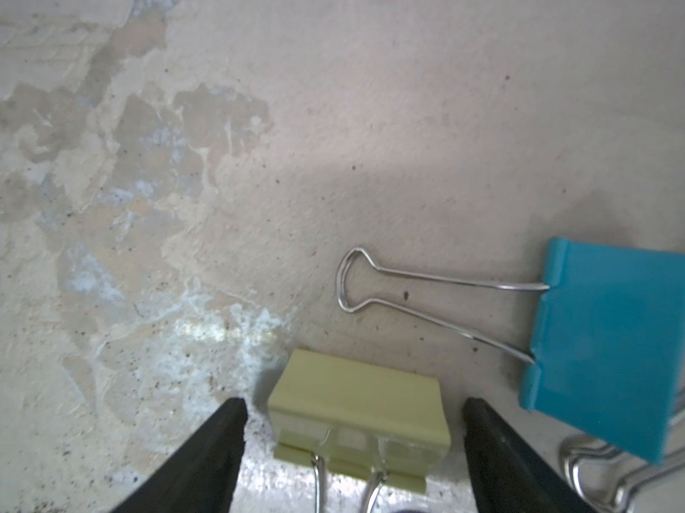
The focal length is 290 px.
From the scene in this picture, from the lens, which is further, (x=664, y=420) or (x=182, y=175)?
(x=182, y=175)

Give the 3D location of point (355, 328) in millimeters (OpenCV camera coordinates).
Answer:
(5, 24, 102)

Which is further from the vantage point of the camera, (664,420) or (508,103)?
(508,103)

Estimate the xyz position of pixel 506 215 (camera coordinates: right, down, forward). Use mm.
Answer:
(56, -13, 96)

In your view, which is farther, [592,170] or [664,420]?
[592,170]

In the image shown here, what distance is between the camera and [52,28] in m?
0.117

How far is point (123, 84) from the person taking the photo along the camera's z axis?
11.3 cm

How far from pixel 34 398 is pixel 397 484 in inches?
5.54

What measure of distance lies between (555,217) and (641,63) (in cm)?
5.5

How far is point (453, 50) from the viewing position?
98 mm

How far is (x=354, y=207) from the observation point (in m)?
0.102

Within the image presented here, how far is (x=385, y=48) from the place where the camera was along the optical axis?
0.101 meters

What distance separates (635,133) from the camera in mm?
91

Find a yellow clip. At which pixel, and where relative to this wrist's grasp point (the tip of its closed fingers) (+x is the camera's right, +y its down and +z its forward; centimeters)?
[361,386], offset (0.1, -1.2, -0.4)

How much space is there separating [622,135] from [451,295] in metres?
0.075

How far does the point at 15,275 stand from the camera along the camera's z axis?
0.118 m

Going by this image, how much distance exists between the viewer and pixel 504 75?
9.6cm

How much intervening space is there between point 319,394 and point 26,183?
0.137 metres
